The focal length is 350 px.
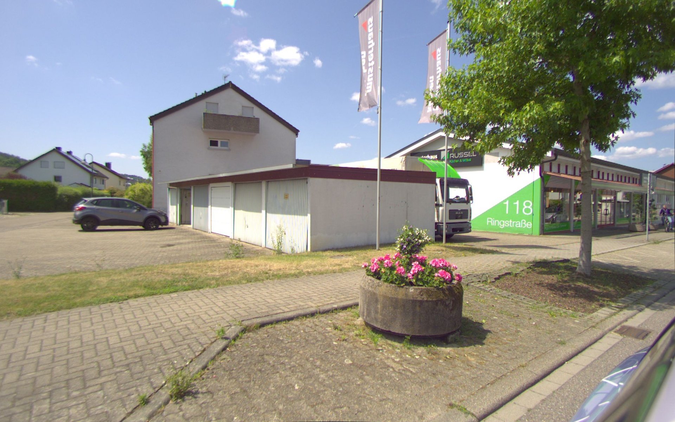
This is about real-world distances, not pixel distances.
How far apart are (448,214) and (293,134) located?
1925cm

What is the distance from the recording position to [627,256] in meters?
10.5

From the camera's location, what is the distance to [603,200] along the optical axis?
24.4 meters

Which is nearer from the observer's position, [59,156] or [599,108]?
[599,108]

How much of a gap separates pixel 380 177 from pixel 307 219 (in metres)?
2.33

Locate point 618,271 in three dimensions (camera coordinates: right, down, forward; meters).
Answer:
(6.42, 1.40, 7.85)

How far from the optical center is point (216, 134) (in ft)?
90.9

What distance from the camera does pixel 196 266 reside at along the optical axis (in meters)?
6.78

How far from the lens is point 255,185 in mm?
12275

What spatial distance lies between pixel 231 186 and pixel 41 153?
7556cm

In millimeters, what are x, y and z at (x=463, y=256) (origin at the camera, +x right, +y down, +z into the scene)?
(3326, 1216, 8900)

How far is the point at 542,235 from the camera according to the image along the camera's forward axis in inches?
694

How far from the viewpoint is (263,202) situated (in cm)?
1157

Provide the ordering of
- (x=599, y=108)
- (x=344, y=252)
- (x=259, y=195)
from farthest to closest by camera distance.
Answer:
(x=259, y=195) > (x=344, y=252) > (x=599, y=108)

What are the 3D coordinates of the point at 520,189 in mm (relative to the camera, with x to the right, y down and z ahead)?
(10225, -910, 19033)

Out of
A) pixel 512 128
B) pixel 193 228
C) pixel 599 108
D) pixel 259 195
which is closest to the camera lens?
pixel 512 128

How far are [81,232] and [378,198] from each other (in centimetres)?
1342

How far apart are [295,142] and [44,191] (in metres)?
25.5

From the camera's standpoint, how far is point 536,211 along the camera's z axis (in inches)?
724

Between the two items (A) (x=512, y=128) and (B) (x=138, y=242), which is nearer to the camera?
(A) (x=512, y=128)

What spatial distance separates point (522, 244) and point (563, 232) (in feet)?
29.1

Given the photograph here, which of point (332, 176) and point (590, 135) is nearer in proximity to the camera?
point (590, 135)

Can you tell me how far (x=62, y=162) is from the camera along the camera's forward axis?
229ft
